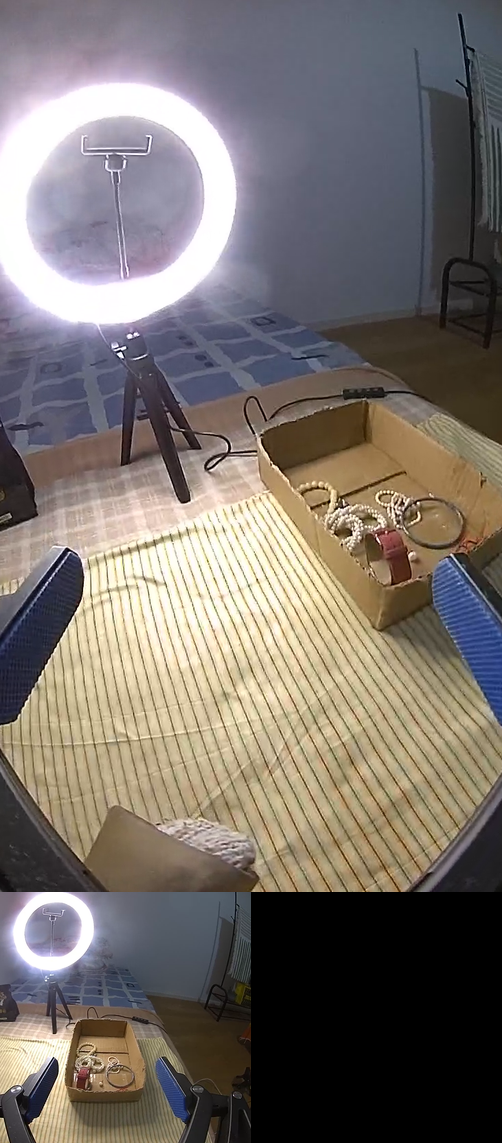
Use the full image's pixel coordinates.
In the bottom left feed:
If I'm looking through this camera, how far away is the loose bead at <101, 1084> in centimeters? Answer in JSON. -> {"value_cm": 33.1}
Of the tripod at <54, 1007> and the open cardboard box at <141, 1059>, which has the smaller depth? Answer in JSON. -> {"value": "open cardboard box"}
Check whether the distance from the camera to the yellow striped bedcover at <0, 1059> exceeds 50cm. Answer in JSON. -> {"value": false}
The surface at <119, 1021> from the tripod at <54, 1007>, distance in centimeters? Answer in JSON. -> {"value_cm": 23.1}
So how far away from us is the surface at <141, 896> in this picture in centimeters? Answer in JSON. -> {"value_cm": 128.3}
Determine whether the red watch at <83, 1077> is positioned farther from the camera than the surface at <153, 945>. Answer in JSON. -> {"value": false}
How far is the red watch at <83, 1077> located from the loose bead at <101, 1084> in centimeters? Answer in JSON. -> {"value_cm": 6.5}
